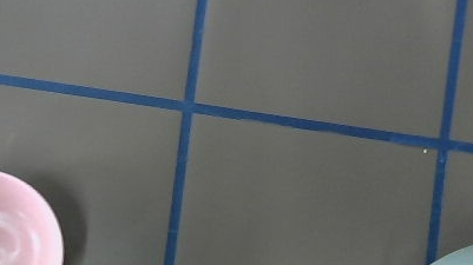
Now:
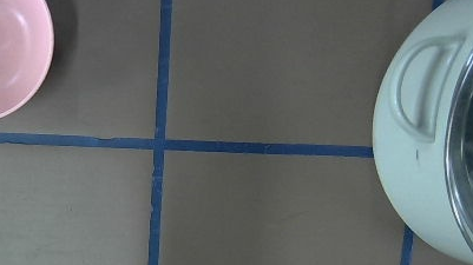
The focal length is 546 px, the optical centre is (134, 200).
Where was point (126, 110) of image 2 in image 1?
out of view
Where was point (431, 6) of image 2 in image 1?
[425, 259]
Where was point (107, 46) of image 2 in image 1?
[113, 262]
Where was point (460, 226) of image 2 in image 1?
out of view
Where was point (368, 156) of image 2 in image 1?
out of view
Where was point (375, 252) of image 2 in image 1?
out of view
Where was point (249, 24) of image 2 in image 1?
[252, 255]
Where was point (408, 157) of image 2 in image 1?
out of view
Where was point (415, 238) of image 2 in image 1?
out of view
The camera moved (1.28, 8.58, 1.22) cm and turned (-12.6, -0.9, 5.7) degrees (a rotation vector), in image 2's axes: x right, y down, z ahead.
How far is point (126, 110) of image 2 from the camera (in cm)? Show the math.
In image 1: out of view, so can't triangulate
Depth ≈ 49.6 cm
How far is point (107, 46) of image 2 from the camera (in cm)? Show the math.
In image 1: (113, 262)
Lens distortion: small
With the camera's turn undone = (113, 262) rotated by (12.6, 0.9, -5.7) degrees = (122, 143)
Disparity in y = 143 - 46 = 97 px
Pixels from centre = 143 - 200 = -57 px
Depth = (focal length · move down - pixels from centre · move ahead) / disparity = (546 · 8.58 - (-57) · 1.22) / 97 = (4684.68 - (-69.54)) / 97 = 4754.22 / 97 = 49.0 cm
